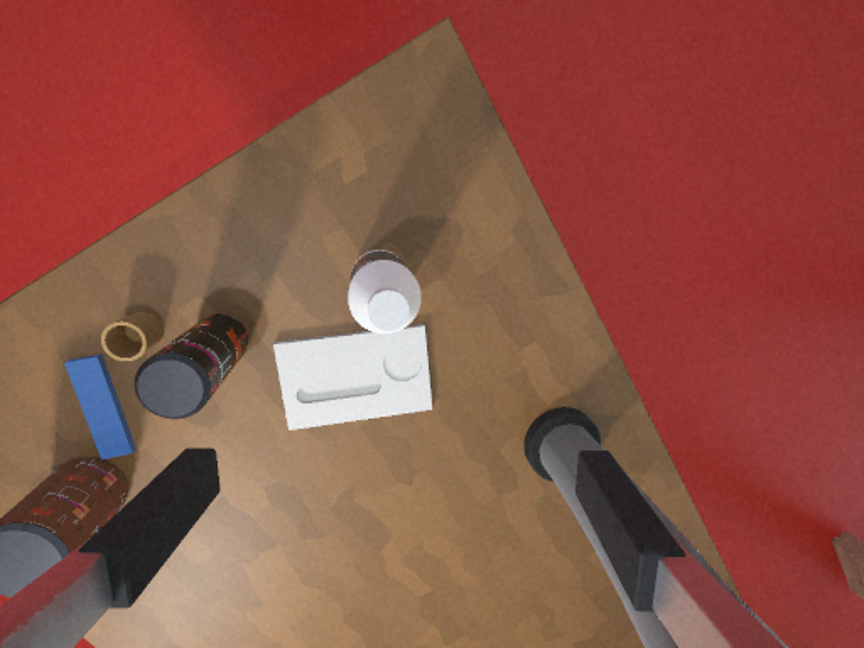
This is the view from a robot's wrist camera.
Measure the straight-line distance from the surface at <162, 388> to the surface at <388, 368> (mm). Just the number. 219
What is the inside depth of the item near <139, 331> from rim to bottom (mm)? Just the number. 37
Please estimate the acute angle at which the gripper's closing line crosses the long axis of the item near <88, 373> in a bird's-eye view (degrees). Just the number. 81
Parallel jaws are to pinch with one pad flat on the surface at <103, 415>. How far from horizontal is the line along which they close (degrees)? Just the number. 90
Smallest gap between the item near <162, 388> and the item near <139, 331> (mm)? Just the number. 27
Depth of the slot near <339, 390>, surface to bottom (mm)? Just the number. 7
